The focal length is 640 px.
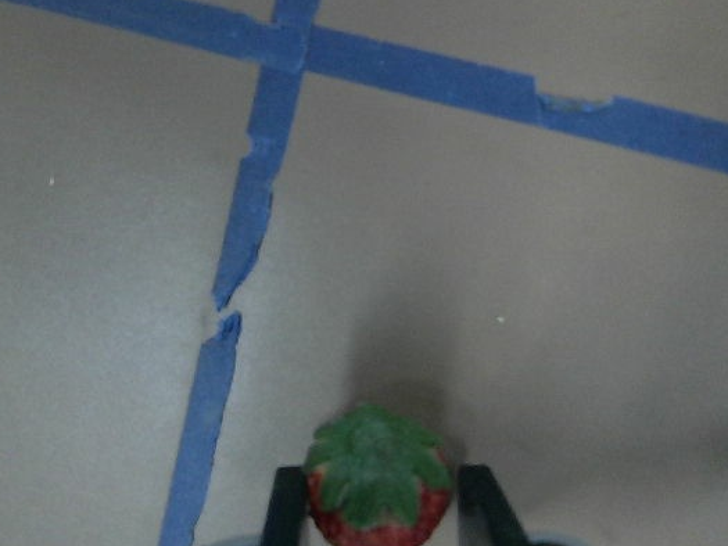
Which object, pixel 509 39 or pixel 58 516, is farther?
pixel 58 516

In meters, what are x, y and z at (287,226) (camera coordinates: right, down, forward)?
(-0.018, -0.011, 0.151)

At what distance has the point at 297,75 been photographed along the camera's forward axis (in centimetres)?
14.4

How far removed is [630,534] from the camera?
0.156 m

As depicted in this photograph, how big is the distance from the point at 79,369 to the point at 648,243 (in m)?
0.141

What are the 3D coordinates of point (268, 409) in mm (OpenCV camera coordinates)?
(-24, 34, 160)

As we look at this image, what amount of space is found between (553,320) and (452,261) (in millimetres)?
27

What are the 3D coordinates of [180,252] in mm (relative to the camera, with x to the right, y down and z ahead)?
(-45, -5, 155)

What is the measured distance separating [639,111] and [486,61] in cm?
3.4

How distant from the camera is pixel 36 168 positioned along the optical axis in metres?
0.155

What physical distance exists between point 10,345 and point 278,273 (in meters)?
0.076

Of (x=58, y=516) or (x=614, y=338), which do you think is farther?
(x=58, y=516)

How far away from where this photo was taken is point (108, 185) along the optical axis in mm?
154

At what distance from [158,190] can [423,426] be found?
85 millimetres

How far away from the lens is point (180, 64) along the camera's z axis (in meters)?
0.147

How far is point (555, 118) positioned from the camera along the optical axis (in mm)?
140

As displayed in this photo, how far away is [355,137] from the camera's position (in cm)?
14.5

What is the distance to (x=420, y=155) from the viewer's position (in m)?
0.145

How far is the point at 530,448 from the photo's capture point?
15.5 cm

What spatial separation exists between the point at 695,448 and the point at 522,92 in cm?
9.0
